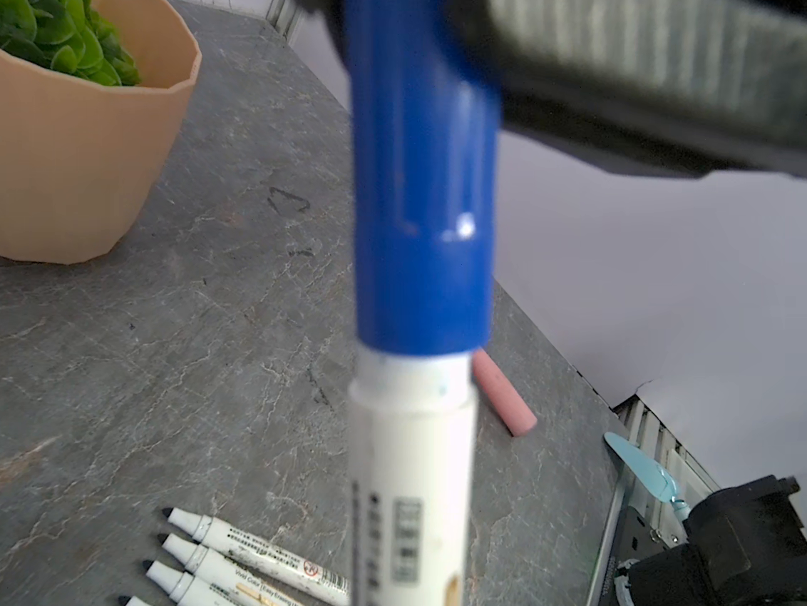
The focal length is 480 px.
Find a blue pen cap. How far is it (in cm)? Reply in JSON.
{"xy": [405, 83], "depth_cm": 3.7}
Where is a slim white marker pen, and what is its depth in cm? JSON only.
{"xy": [205, 562], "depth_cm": 23.0}
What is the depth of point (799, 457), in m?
0.608
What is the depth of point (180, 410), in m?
0.276
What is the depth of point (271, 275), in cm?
38.2
